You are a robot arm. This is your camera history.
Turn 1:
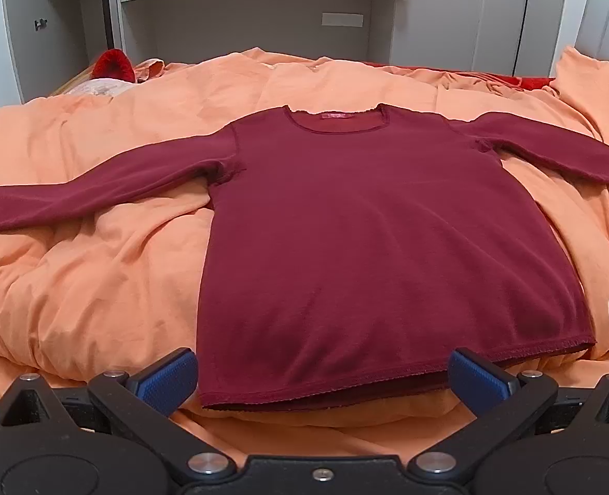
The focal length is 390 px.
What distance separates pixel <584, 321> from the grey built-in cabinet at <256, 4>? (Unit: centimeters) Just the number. 239.4
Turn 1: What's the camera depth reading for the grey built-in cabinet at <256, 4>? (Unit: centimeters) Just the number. 203.7
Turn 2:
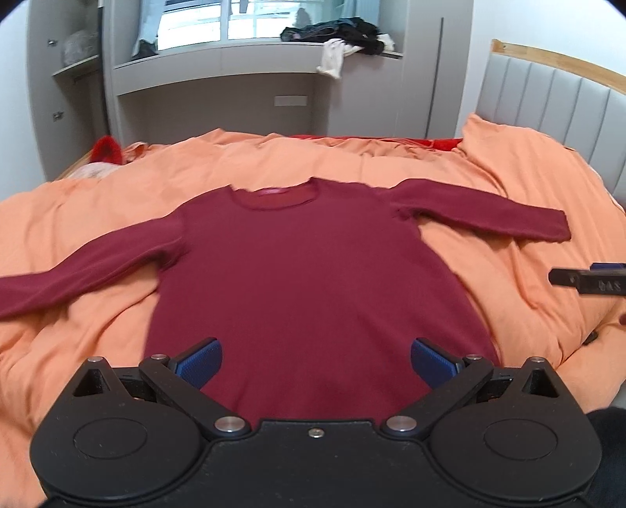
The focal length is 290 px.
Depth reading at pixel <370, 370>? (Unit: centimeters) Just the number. 28.3
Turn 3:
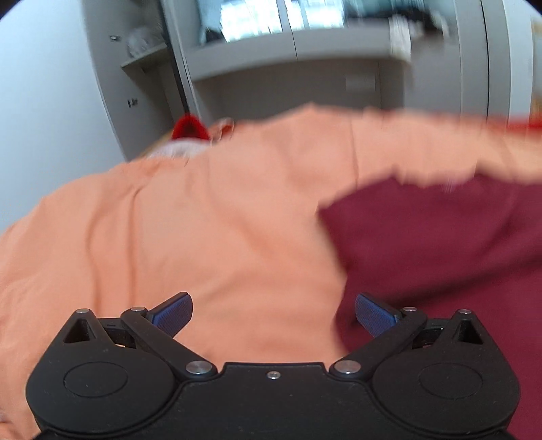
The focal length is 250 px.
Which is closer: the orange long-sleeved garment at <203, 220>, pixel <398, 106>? orange long-sleeved garment at <203, 220>
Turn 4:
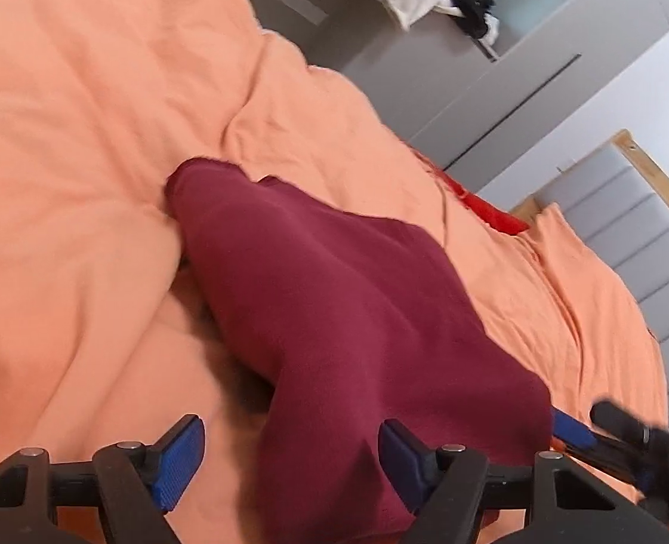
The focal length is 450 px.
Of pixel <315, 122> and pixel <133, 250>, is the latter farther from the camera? No
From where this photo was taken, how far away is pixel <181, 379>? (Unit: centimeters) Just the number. 17.3
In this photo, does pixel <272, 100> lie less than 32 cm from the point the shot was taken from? No
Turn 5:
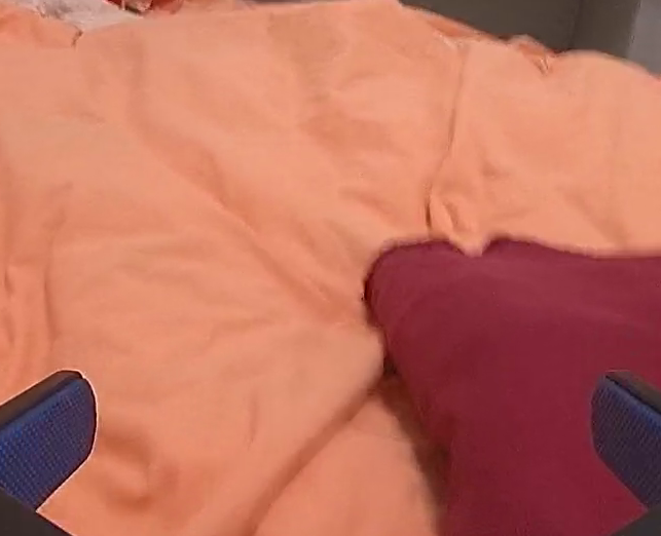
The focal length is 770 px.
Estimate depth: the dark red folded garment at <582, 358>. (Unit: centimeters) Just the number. 30.3
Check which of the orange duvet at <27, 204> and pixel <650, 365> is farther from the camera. orange duvet at <27, 204>
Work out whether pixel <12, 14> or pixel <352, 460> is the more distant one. pixel <12, 14>
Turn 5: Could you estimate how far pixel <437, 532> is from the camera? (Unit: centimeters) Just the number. 25.7
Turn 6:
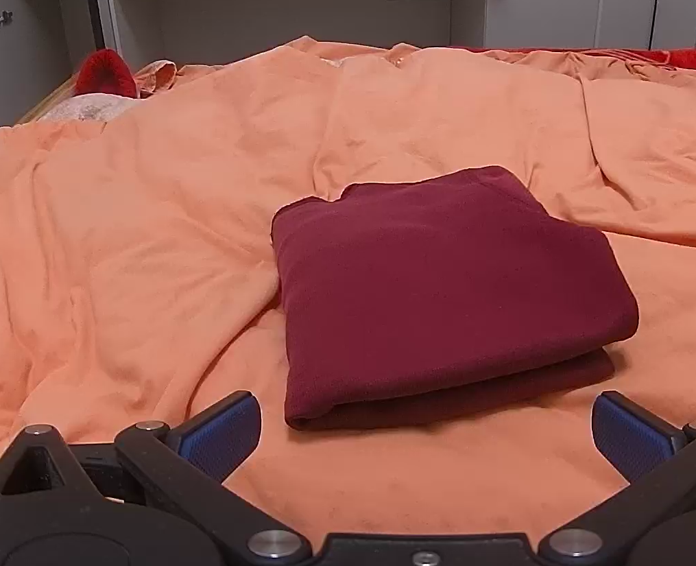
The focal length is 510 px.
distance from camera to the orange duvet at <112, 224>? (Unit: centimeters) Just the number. 47.2
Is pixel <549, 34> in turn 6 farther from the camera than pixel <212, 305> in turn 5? Yes
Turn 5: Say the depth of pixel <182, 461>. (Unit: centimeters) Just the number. 27.1
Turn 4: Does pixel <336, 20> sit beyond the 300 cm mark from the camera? No
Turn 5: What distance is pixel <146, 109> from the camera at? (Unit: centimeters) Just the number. 59.1
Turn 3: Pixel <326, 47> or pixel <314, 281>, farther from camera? pixel <326, 47>
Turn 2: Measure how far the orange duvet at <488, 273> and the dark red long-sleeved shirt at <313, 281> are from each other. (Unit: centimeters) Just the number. 26.6
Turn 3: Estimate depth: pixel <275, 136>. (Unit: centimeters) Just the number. 50.0
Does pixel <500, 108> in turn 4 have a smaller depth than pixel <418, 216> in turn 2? No
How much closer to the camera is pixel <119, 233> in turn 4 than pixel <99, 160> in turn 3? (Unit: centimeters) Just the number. 107.8
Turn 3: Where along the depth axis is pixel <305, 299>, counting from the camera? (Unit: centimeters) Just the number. 24.0
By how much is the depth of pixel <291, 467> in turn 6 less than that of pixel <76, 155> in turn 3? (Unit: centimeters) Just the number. 85.0
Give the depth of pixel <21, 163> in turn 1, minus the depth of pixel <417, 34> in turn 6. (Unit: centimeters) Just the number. -170.2
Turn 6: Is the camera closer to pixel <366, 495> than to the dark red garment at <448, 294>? Yes
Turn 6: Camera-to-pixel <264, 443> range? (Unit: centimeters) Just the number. 26.4
